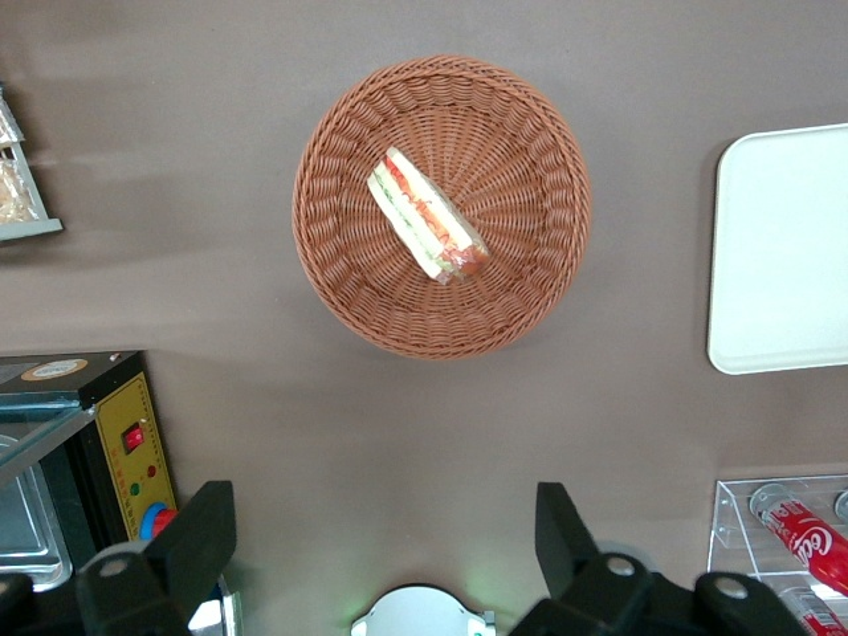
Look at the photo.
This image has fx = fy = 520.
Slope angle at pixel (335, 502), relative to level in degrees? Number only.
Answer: 0
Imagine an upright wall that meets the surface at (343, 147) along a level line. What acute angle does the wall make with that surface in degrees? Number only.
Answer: 30
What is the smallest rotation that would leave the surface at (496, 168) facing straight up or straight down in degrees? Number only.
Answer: 5
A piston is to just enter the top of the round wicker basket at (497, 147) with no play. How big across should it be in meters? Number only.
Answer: 0.272
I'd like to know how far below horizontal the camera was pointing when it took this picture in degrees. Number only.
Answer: 73
